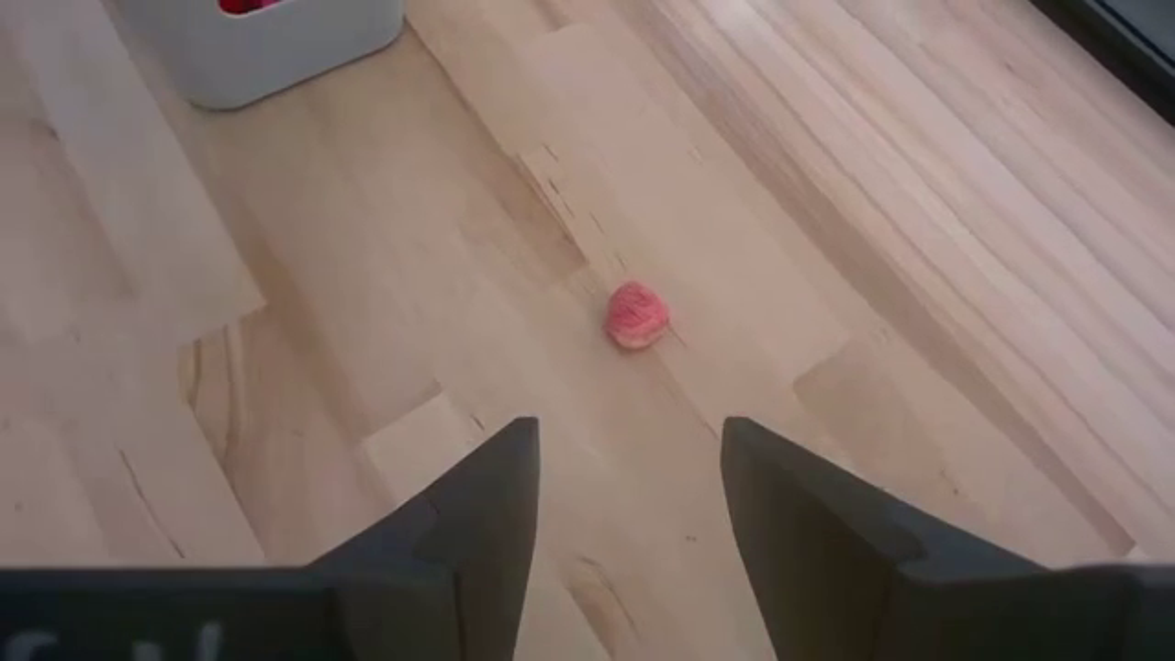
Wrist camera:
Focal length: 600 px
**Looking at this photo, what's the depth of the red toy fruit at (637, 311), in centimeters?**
27.1 centimeters

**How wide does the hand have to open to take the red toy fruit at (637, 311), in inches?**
1.1 inches

